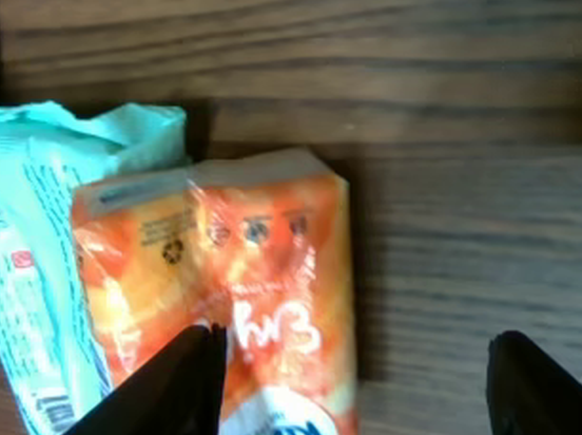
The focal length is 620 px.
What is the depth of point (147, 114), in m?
0.139
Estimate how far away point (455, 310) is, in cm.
14.4
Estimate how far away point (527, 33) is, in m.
0.119
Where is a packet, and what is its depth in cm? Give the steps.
Pixel: (210, 240)
Edge pixels: (97, 341), (351, 303)
Span in the image = sqrt((351 - 97)**2 + (341 - 303)**2) = 257 px
Actual span ~ 5.0 cm
Distance from the camera = focal length * actual span / span in the image = 620 * 5.0 / 257 = 12.1 cm
